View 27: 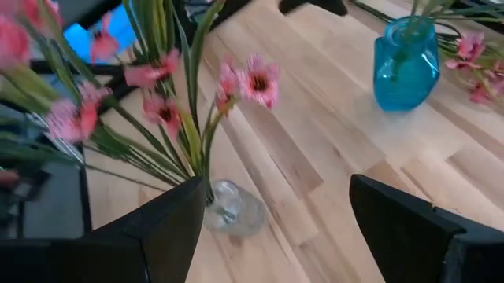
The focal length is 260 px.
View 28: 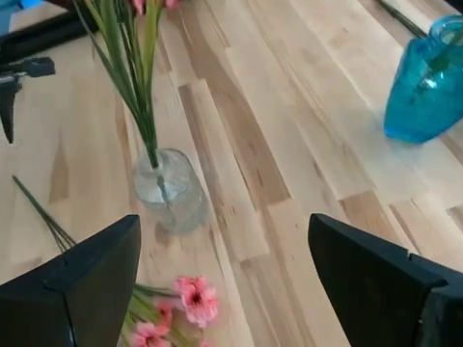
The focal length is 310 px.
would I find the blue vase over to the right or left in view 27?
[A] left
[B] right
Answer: B
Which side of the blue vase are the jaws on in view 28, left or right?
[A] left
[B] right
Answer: A
